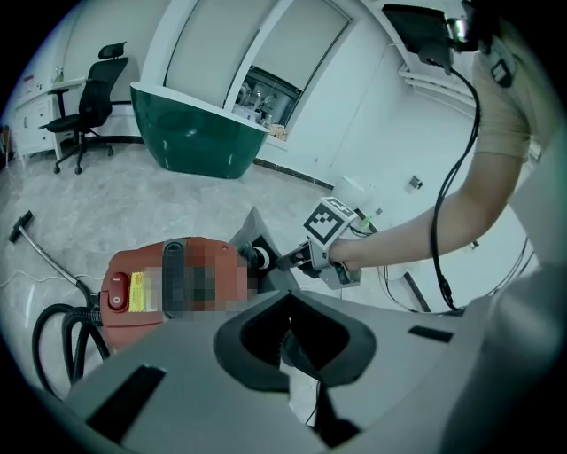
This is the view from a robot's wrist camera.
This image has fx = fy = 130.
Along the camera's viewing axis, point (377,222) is 6.3 feet out.
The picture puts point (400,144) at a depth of 5.1 feet.
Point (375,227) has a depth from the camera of 6.5 feet.
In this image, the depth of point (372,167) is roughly 6.5 feet.
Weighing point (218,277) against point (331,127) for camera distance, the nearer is point (218,277).
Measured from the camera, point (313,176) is 7.2 feet away.
